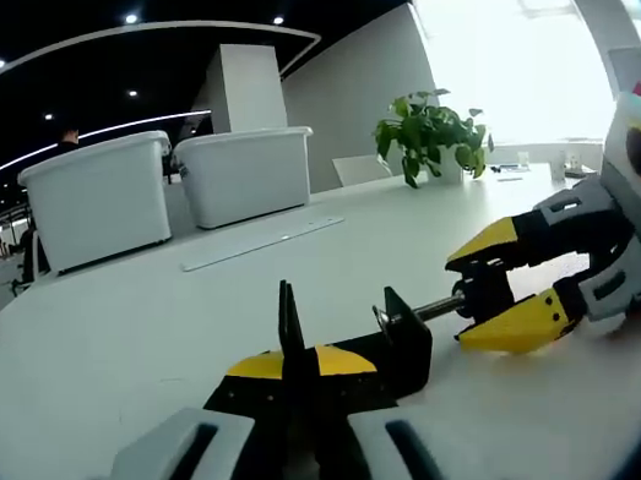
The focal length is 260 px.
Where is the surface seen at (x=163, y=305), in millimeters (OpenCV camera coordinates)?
(-158, 70, 224)

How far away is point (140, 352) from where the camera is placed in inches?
5.70

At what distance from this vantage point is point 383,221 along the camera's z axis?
433 millimetres

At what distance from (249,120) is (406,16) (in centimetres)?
215.9

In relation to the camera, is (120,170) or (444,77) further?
(444,77)

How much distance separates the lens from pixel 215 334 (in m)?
0.170

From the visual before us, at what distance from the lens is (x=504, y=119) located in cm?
158.6

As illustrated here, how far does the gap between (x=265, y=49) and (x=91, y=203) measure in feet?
10.534

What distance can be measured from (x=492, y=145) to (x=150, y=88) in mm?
4473

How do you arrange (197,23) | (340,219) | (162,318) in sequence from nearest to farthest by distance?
(162,318) < (340,219) < (197,23)

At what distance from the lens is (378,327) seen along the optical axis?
0.154 metres

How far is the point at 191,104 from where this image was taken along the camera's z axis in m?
4.118

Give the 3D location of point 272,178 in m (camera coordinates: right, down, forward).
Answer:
(-0.135, -0.175, 0.712)

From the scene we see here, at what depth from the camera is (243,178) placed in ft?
2.162

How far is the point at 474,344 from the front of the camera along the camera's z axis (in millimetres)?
95

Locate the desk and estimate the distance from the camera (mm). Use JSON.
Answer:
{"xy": [147, 330], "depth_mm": 177}

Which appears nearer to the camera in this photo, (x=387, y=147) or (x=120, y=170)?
(x=120, y=170)

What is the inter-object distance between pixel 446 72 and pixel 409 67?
17.56 inches
